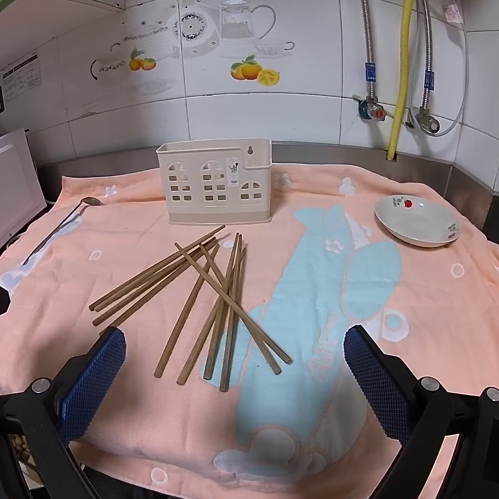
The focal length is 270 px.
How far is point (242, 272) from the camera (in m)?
0.38
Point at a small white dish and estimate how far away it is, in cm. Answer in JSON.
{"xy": [420, 222], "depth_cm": 44.6}
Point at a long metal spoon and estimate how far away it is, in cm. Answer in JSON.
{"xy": [91, 200], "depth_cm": 55.8}
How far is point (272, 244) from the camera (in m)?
0.43
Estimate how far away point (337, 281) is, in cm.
35.1
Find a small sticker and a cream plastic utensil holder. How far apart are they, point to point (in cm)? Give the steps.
Small sticker: pixel (232, 163), depth ≈ 42.1 cm
Cream plastic utensil holder: pixel (217, 181), depth ≈ 44.1 cm
Gap across the image ≈ 3.5 cm
Depth gap = 44.1 − 42.1 = 2.0 cm
Distance = √(gap across the image² + depth gap²) = √(3.5² + 2.0²) = 4.0 cm
